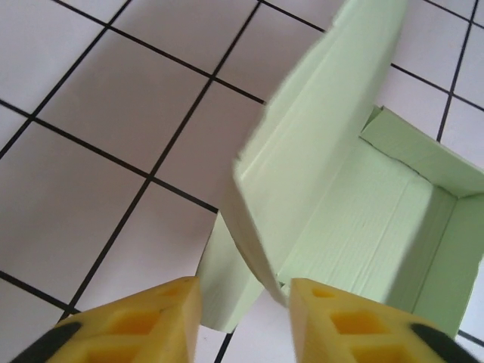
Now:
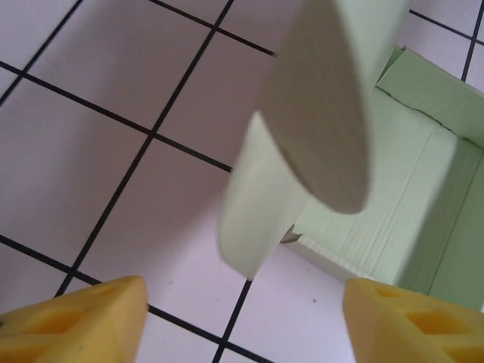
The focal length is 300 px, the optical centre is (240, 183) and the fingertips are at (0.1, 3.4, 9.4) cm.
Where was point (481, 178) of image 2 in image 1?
[454, 224]
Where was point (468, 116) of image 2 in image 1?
[441, 168]
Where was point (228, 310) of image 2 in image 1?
[212, 355]
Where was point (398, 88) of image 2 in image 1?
[378, 140]
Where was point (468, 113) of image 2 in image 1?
[441, 166]
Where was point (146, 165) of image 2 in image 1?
[143, 208]
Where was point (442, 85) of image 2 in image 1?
[417, 141]
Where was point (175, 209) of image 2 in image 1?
[169, 251]
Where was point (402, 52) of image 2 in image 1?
[381, 111]
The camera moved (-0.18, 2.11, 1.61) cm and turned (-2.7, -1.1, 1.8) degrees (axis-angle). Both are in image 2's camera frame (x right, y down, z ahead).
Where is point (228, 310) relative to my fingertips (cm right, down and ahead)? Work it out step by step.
Match in image 1: (212, 355)
Lens distortion: too large to triangulate
Depth ≈ 18.2 cm
Right of the camera = (x - centre x) · depth / focal length = (228 - 240) · 18.2 / 300 = -0.7 cm
Down from the camera = (y - centre y) · depth / focal length = (310 - 183) · 18.2 / 300 = 7.7 cm
Offset = (right, down, depth) - fingertips = (-0.7, 7.7, 18.2) - (0.1, 3.4, 9.4) = (-0.8, 4.3, 8.8) cm
Between the fingers? no
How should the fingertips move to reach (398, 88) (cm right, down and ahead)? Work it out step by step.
Match in image 1: (378, 140)
Lens distortion: small
Corrected for the turn = (378, 140) rotated by (2.7, 1.1, -1.8) degrees = (385, 121)
Parallax in y = 121 - 88 = 33 px
Pixels from centre = 121 - 183 = -62 px
Depth = (focal length · move down - pixels from centre · move ahead) / parallax = (300 · 2.11 - (-62) · 1.61) / 33 = (633 - (-99.82)) / 33 = 732.82 / 33 = 22.2 cm
Right of the camera = (x - centre x) · depth / focal length = (398 - 240) · 22.2 / 300 = 11.7 cm
Down from the camera = (y - centre y) · depth / focal length = (88 - 183) · 22.2 / 300 = -7.0 cm
Offset = (right, down, depth) - fingertips = (11.7, -7.0, 22.2) - (0.1, 3.4, 9.4) = (11.6, -10.4, 12.8) cm
Between the fingers? no
